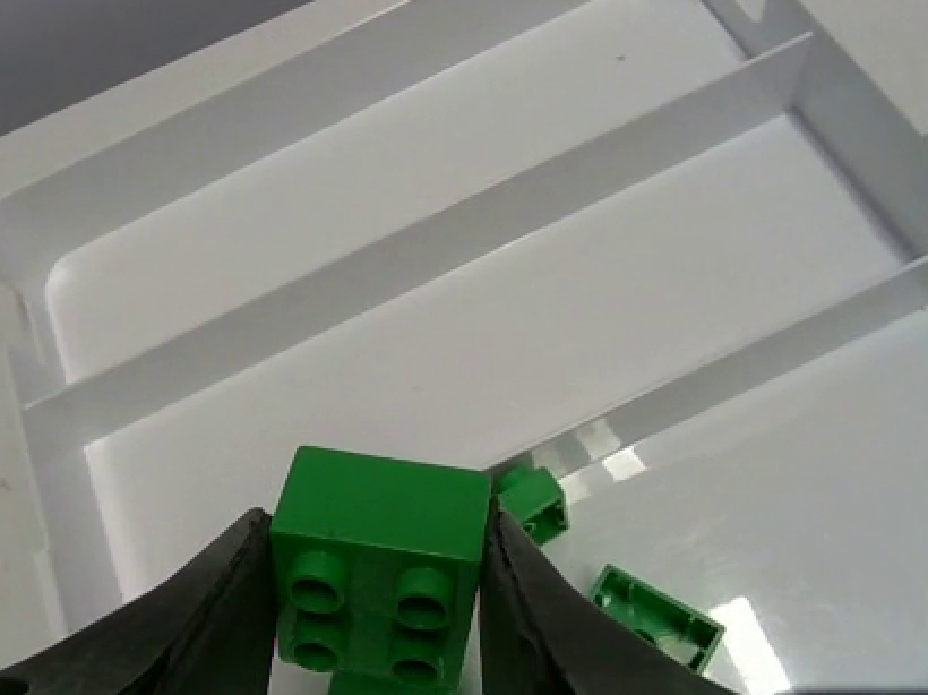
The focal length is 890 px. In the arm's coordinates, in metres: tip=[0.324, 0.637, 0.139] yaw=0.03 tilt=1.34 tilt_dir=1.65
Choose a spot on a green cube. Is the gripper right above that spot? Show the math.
Green cube: pixel (684, 635)
Spot straight below the gripper: (379, 533)
Gap right in the image ≈ 0.057 m
Gap up in the image ≈ -0.001 m
Image right, in the arm's axes = (cos(yaw), sin(yaw)) = (cos(0.03), sin(0.03)) = (1.000, 0.030)
Image up, in the arm's axes = (-sin(yaw), cos(yaw)) = (-0.030, 1.000)
Move = gap right × image right + gap up × image up = 0.057 × (1.000, 0.030) + (-0.001) × (-0.030, 1.000) = (0.057, 0.001) m
Goal = tip + move = (0.324, 0.637) + (0.057, 0.001) = (0.381, 0.638) m
Distance to move = √(0.057² + 0.001²) = 0.057 m
Lined up (within 0.02 m)? 0.057 ≥ 0.02, so no
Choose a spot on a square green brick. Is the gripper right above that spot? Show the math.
Square green brick: pixel (379, 539)
Spot straight below the gripper: (379, 533)
Gap right in the image ≈ 0.005 m
Gap up in the image ≈ -0.007 m
Image right, in the arm's axes = (cos(yaw), sin(yaw)) = (cos(0.03), sin(0.03)) = (1.000, 0.030)
Image up, in the arm's axes = (-sin(yaw), cos(yaw)) = (-0.030, 1.000)
Move = gap right × image right + gap up × image up = 0.005 × (1.000, 0.030) + (-0.007) × (-0.030, 1.000) = (0.005, -0.007) m
Goal = tip + move = (0.324, 0.637) + (0.005, -0.007) = (0.329, 0.630) m
Distance to move = √(0.005² + (-0.007)²) = 0.009 m
Lined up (within 0.02 m)? 0.009 < 0.02, so yes
